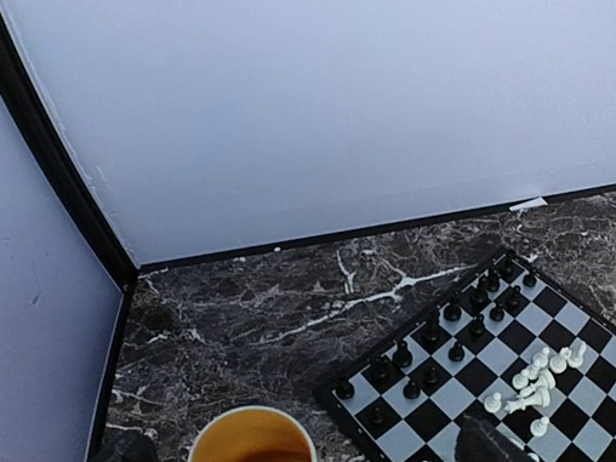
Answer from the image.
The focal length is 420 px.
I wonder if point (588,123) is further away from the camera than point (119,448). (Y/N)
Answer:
Y
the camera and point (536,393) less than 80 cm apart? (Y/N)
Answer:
Y
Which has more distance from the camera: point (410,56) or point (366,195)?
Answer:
point (366,195)
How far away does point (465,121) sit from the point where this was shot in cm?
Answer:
roughly 47.4 cm
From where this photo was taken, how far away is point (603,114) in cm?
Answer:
roughly 46.6 cm
